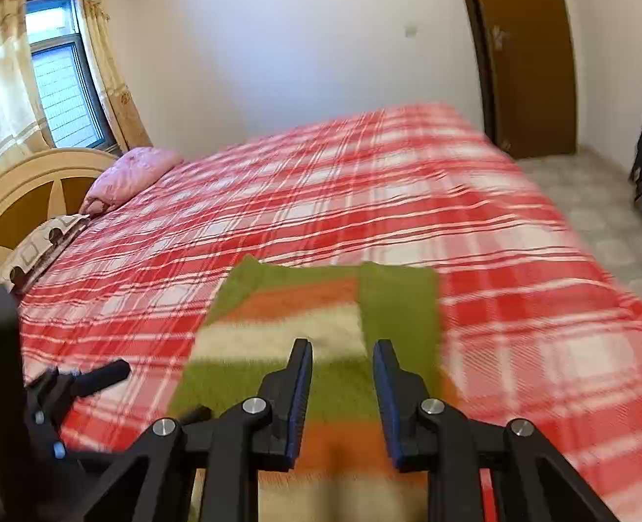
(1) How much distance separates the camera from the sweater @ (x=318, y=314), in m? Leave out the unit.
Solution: 0.224
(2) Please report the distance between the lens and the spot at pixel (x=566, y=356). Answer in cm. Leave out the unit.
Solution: 16.8
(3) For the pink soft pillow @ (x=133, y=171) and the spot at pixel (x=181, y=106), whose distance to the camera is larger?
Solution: spot at pixel (x=181, y=106)
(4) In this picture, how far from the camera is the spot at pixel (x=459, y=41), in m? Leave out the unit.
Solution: 1.514
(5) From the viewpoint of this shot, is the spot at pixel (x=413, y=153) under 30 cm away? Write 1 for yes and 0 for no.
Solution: 0
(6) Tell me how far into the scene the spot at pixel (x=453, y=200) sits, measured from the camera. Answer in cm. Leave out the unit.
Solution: 39.1
